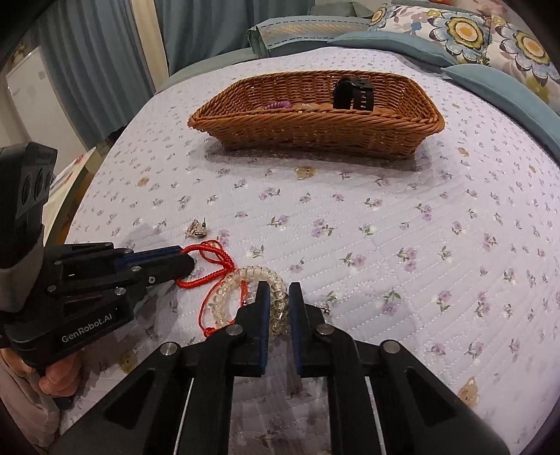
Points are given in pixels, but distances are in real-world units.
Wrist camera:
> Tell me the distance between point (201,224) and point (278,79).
28.1 cm
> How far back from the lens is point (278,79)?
29.2 cm
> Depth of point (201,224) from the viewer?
18.3 cm
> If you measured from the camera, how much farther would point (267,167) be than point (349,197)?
4.3 cm
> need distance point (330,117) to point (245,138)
11.0 cm
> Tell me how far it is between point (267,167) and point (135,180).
19.8 cm
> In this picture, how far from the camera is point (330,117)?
16.1 cm
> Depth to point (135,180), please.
25.5 cm
